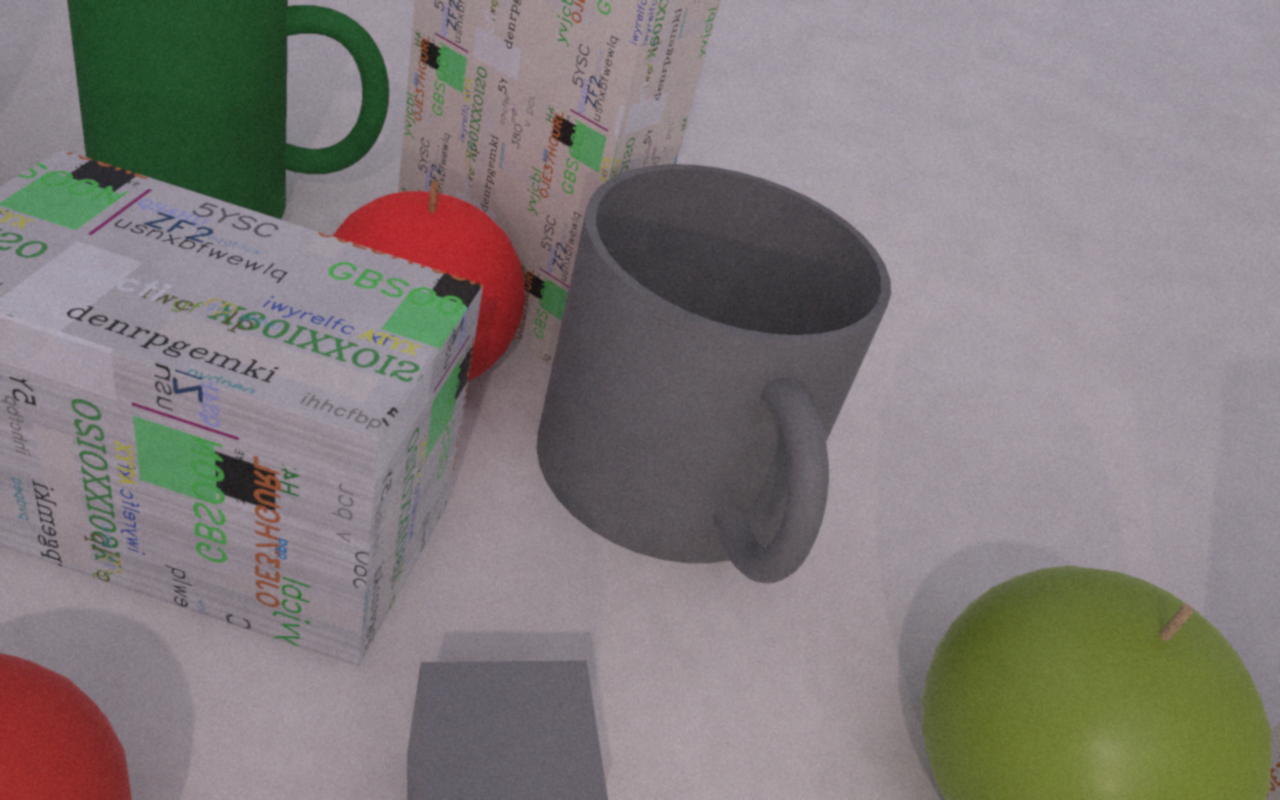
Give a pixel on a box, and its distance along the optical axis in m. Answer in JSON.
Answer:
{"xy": [222, 402], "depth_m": 0.227}

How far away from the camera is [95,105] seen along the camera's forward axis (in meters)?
0.36

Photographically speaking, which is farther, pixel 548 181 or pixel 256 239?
pixel 548 181

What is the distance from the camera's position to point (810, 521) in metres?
0.27

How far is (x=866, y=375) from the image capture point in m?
0.42

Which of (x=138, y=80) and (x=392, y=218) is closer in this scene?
(x=392, y=218)

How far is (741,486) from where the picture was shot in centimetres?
30.8

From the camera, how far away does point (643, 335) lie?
281 mm

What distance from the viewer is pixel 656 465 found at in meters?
0.30

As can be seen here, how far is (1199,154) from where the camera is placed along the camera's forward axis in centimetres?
70.8

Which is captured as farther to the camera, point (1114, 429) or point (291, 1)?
point (291, 1)

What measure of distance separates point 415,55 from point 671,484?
0.17m

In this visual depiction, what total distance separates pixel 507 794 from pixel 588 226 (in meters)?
0.15

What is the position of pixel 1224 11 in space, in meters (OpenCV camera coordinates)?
(0.568, -0.378, 1.034)

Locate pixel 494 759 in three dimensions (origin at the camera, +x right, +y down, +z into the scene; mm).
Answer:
(-30, 75, 221)

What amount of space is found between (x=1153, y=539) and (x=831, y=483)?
0.12m

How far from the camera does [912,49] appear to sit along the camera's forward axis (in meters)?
0.74

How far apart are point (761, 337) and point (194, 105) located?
0.707 feet
